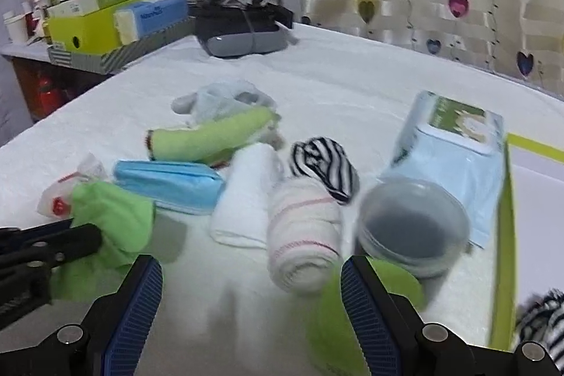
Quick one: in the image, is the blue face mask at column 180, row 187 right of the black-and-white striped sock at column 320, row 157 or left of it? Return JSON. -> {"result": "left"}
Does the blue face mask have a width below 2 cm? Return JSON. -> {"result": false}
